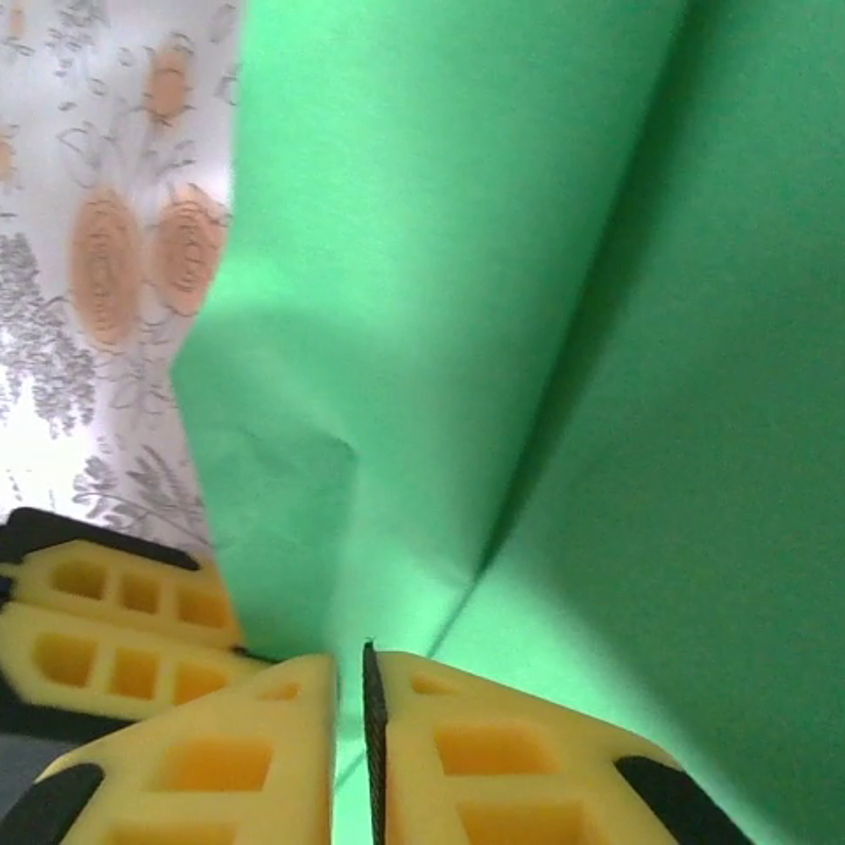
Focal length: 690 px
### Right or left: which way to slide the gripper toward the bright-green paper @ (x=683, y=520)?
Right.

